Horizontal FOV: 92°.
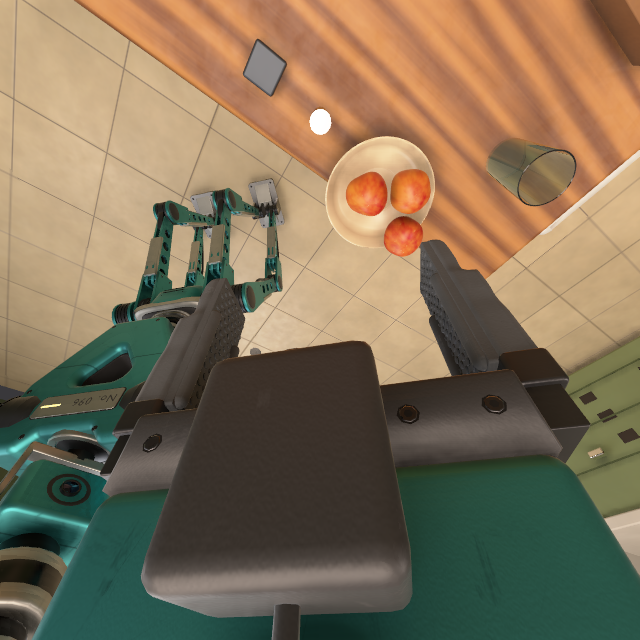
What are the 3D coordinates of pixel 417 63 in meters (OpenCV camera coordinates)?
(0.139, -0.366, 0.437)

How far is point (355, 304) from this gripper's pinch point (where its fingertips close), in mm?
1664

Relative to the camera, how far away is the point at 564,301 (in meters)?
1.792

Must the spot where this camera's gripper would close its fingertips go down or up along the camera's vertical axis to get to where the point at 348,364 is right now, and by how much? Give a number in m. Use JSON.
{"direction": "down", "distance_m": 0.026}

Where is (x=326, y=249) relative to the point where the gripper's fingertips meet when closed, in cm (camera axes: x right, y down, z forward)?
(3.1, -34.5, 142.4)

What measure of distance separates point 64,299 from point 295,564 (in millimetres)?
2300

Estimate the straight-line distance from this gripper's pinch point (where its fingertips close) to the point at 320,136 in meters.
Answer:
0.437

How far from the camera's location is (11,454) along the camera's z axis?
18.42 inches

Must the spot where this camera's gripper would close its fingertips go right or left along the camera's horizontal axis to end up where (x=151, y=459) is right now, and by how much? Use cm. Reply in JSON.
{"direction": "left", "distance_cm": 4.1}

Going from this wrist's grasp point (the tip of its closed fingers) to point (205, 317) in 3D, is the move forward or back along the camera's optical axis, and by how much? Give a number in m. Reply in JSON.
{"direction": "back", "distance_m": 0.027}

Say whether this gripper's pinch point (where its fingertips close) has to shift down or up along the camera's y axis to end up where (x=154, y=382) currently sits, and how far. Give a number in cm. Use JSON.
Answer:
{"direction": "down", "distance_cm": 4.0}

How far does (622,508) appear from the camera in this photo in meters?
1.632

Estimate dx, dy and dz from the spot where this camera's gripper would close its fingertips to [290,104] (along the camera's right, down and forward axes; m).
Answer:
(-0.048, -0.310, 0.311)

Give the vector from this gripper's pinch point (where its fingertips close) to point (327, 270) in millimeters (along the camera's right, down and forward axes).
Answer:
(38, -249, 1503)

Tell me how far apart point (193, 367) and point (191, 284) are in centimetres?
127.6

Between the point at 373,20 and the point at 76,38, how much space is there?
50.17 inches

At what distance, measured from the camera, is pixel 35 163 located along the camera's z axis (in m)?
1.324

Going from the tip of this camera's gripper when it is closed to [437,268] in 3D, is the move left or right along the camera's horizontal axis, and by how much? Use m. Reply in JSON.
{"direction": "right", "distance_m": 0.045}

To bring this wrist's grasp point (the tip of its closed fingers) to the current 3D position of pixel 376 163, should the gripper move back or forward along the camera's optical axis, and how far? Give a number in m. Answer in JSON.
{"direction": "forward", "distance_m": 0.354}

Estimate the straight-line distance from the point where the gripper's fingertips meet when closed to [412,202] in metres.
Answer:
0.355
